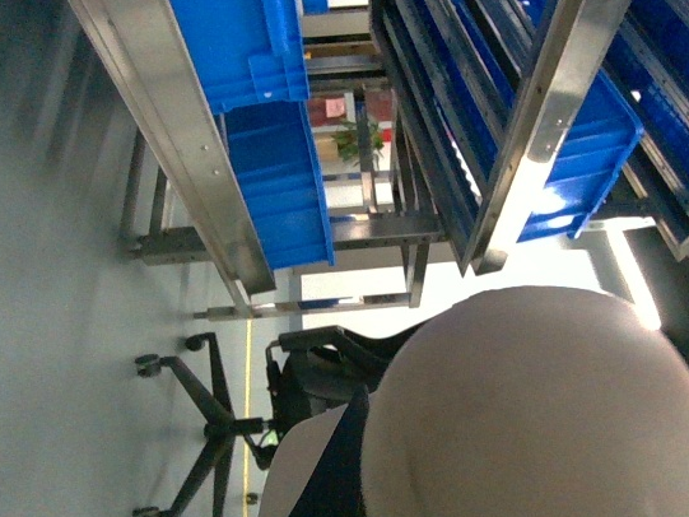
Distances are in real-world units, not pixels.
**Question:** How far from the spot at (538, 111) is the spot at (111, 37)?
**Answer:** A string stretched from the spot at (111, 37) to the spot at (538, 111) would measure 58.5 cm.

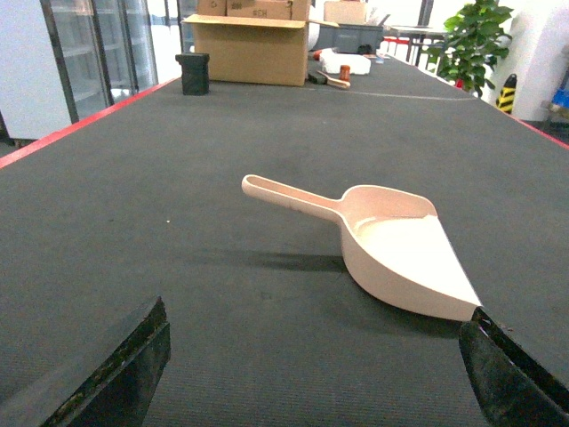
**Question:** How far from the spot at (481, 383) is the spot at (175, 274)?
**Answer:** A string stretched from the spot at (175, 274) to the spot at (481, 383) would measure 38.2 cm.

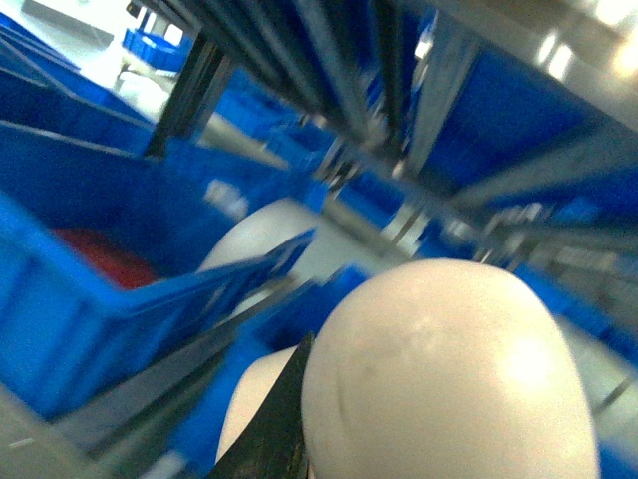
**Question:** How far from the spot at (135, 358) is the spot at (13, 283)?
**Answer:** A string stretched from the spot at (13, 283) to the spot at (135, 358) would measure 15.7 cm.

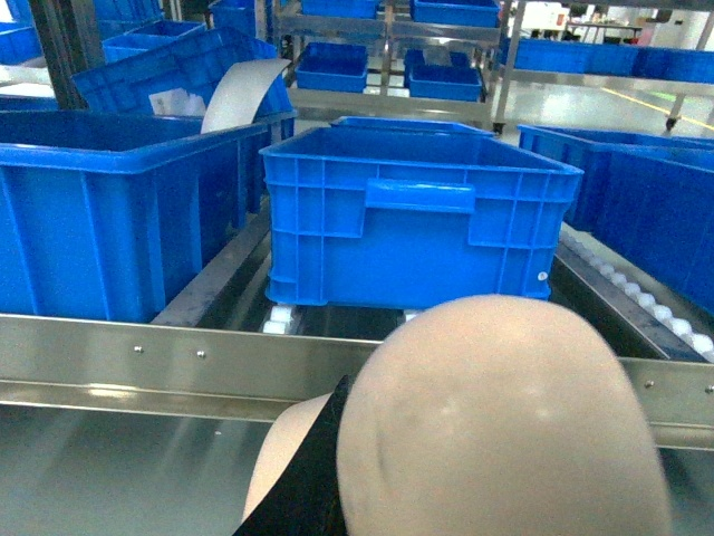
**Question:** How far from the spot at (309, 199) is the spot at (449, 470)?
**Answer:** A string stretched from the spot at (449, 470) to the spot at (309, 199) would measure 39.7 cm.

